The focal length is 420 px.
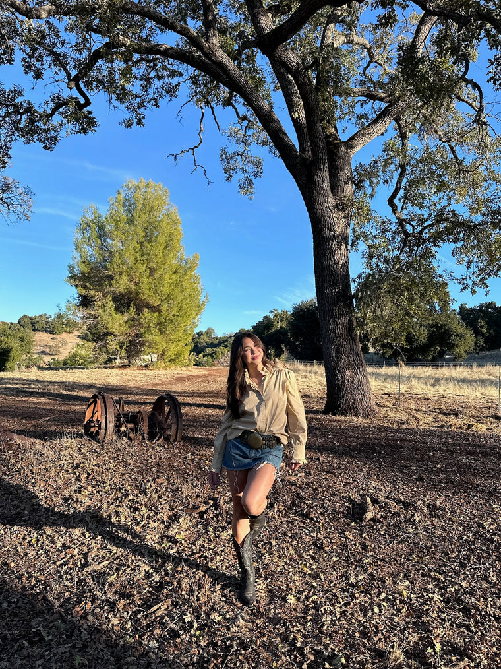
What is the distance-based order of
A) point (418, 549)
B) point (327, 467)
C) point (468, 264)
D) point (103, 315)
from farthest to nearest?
point (103, 315) → point (468, 264) → point (327, 467) → point (418, 549)

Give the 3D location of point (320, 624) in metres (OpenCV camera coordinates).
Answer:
(0.40, 1.65, 2.36)

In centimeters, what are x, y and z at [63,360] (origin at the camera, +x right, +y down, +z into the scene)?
(-1288, 180, 2873)

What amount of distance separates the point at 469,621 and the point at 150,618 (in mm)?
1856

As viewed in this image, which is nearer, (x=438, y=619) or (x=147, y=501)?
(x=438, y=619)

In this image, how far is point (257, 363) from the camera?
277cm

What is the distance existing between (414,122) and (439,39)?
2.73m

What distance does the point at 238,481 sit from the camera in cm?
265

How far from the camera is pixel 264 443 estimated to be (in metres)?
2.62

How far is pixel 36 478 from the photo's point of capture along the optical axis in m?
4.49

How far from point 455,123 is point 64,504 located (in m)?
12.7

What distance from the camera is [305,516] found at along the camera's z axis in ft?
12.2

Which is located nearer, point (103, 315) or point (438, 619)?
point (438, 619)

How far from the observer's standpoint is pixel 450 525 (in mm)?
3559

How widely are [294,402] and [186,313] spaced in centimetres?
2291

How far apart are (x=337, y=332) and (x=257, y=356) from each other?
5863 mm

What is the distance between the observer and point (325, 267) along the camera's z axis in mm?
8512

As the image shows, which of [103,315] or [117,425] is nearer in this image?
[117,425]

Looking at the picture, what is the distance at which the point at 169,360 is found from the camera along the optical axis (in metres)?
25.4

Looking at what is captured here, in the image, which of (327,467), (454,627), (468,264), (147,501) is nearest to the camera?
(454,627)

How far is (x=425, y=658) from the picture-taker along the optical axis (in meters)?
2.13

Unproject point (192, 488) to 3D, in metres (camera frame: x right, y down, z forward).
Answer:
(-0.59, 1.58, 4.28)

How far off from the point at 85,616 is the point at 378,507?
8.52 ft
